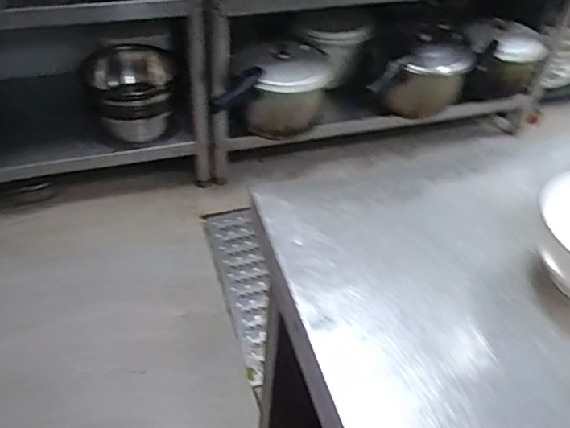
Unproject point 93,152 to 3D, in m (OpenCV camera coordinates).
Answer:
(-0.541, -0.174, 1.589)

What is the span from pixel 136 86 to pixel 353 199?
1127 mm

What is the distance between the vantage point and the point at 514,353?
477mm

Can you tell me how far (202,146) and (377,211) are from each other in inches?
45.74

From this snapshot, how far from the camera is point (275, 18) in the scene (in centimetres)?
143.5

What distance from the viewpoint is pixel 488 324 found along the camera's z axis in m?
0.492

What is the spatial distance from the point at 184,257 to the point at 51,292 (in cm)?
37.0

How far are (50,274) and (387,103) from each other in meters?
1.107

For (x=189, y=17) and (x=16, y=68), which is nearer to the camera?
(x=189, y=17)

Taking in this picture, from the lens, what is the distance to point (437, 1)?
1.691 m

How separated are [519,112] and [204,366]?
1.524 metres

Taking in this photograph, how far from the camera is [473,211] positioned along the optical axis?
60.1 centimetres

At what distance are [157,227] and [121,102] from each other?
37.2 cm

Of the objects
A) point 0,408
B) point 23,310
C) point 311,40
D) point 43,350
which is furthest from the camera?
point 311,40

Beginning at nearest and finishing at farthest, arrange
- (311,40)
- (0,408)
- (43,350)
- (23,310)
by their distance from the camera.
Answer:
(0,408), (43,350), (23,310), (311,40)

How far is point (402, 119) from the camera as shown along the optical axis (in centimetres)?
183.4

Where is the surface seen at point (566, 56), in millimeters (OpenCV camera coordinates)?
(1025, -573, 2044)

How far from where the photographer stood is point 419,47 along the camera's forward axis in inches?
68.36

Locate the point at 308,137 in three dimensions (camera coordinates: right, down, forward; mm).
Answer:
(75, -241, 1775)

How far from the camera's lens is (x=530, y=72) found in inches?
73.01

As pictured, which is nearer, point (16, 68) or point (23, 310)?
point (23, 310)

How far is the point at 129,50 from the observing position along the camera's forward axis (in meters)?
1.576

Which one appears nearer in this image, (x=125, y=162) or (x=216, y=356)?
(x=216, y=356)
